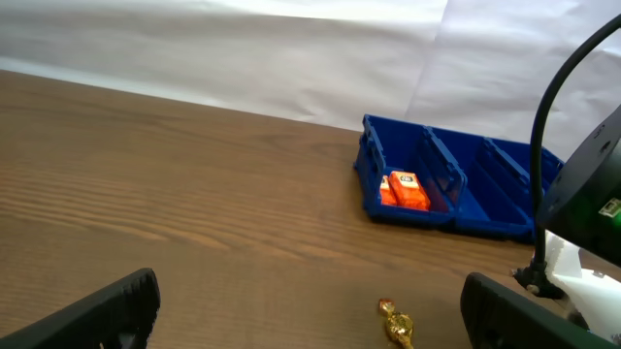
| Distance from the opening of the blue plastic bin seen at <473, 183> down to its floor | 7.8 cm |
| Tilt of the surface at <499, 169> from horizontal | 88 deg |
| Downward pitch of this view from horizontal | 32 deg |
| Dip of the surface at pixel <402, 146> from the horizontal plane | 88 deg |
